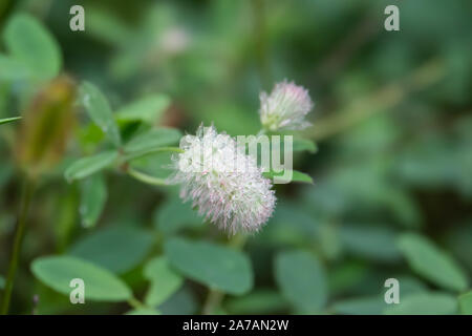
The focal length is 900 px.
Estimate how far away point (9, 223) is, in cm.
21.2
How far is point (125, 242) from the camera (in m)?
0.181
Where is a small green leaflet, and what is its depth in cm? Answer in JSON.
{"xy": [82, 271], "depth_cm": 16.0}
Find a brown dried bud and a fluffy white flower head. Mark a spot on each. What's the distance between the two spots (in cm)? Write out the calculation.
Brown dried bud: at (46, 126), depth ~ 14.5 cm
Fluffy white flower head: at (223, 182), depth ~ 13.6 cm
Offset in the image plane ~ 3.0 cm
Depth offset = 14.5 - 13.6 = 0.9 cm
Total distance = sqrt(offset in the image plane**2 + depth offset**2) = sqrt(3.0**2 + 0.9**2) = 3.1 cm
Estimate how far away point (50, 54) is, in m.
0.186
